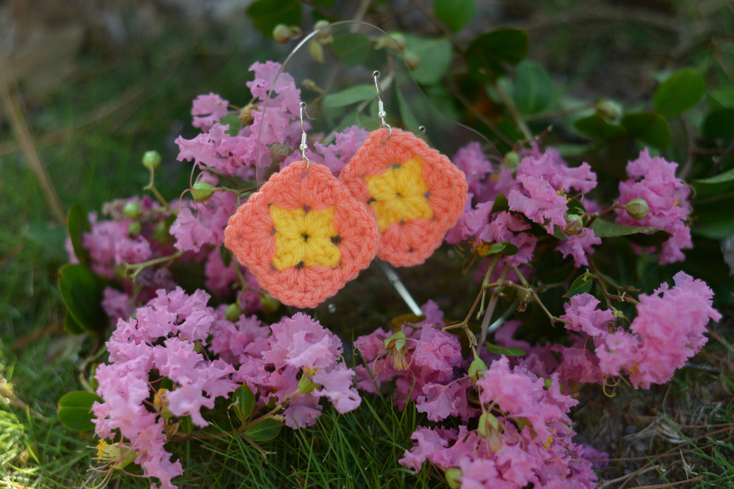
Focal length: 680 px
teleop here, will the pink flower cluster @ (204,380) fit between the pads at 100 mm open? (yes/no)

Yes

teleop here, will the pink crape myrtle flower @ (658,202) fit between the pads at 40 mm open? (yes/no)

Yes

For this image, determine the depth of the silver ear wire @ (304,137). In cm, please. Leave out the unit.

22.3

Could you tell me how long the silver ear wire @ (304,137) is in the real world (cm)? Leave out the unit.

2.3

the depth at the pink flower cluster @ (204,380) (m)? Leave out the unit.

0.216

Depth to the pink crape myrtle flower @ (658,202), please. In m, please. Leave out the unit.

0.242

